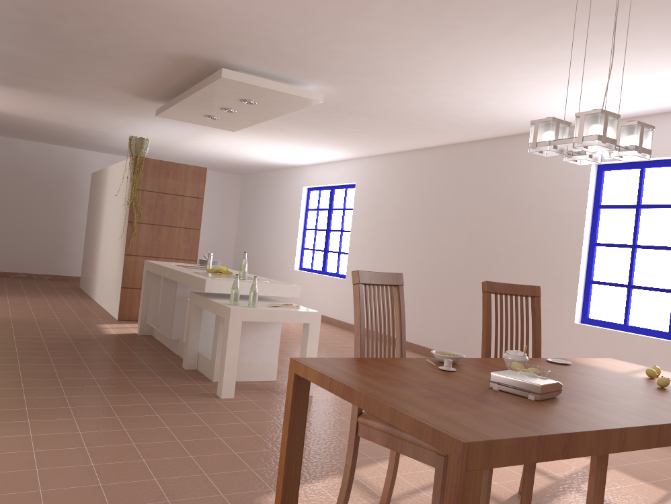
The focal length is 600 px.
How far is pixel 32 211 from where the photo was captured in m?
10.9

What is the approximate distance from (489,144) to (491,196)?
22.7 inches

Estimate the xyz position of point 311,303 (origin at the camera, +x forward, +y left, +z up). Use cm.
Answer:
(961, 38, -82)

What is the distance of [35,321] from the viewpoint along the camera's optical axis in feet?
21.4

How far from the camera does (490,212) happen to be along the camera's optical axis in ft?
20.8

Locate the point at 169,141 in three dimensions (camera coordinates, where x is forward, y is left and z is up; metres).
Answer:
(9.08, 2.54, 1.68)

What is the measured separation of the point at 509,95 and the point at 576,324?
2116 millimetres

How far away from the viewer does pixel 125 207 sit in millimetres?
7265

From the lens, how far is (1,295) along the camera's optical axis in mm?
8275

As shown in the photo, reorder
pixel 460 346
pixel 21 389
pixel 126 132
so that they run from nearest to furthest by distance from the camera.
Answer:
1. pixel 21 389
2. pixel 460 346
3. pixel 126 132

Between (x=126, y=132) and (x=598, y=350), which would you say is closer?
(x=598, y=350)

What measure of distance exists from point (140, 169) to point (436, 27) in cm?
472

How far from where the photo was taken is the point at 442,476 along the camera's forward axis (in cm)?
211

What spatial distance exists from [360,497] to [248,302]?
76.5 inches

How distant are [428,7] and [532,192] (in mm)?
3094

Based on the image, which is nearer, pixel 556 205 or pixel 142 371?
pixel 142 371

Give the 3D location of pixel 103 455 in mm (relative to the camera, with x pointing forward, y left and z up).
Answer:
(2951, 1151, -1006)

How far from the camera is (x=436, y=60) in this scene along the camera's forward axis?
13.4 feet

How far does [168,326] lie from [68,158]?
696cm

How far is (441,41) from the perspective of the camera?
373 centimetres

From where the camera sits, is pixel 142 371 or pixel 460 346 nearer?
pixel 142 371

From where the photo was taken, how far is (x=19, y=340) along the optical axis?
17.9ft

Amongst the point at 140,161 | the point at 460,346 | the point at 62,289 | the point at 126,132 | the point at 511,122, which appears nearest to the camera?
the point at 511,122
